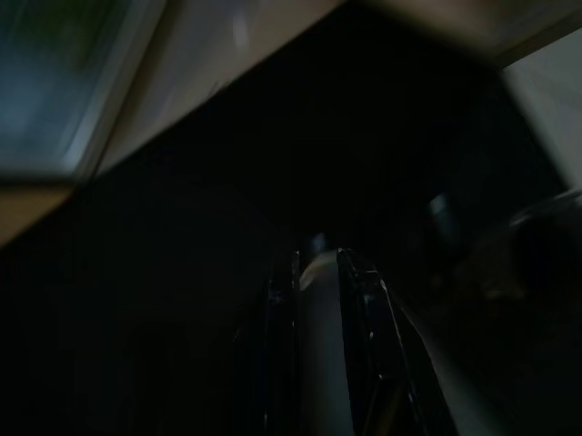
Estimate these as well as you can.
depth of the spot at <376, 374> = 6.6 cm
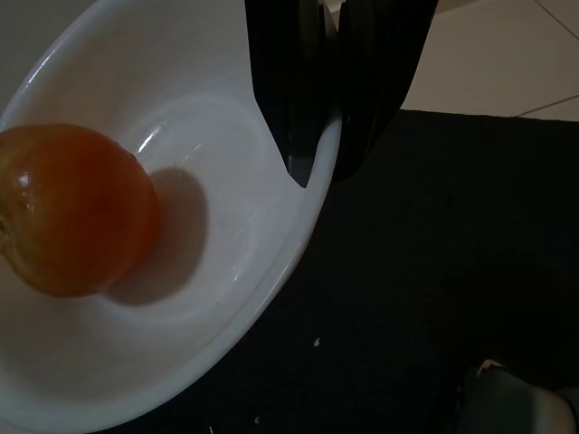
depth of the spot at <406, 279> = 41.5 cm
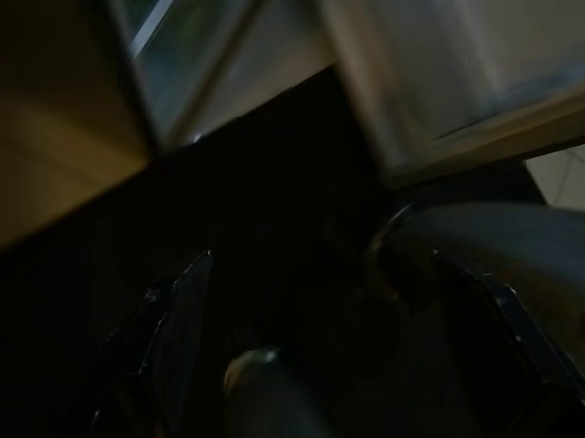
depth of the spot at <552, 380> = 6.3 cm
